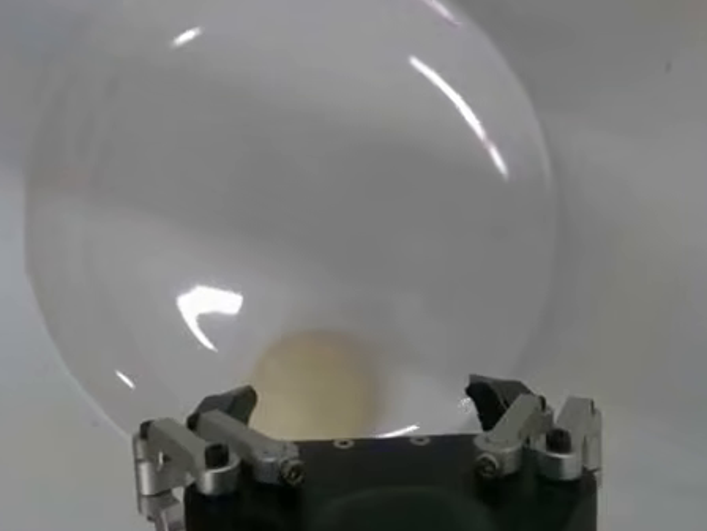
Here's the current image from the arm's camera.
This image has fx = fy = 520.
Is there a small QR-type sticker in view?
Nope

